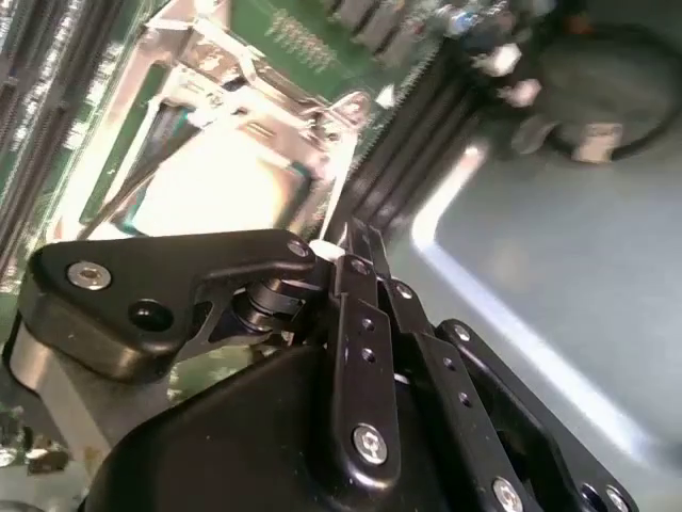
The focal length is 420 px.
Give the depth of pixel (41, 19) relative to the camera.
Approximately 3.7 inches.

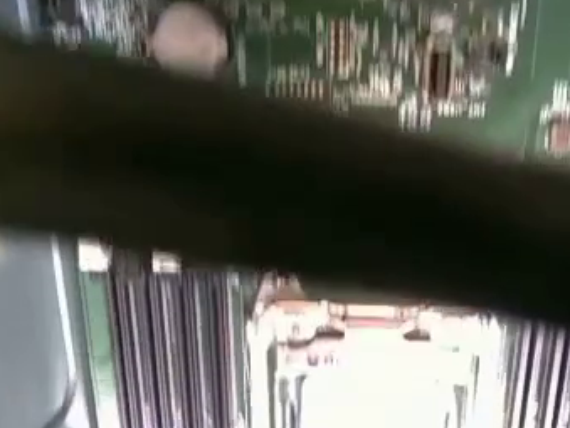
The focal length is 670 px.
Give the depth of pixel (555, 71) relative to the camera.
Approximately 6.8 inches.

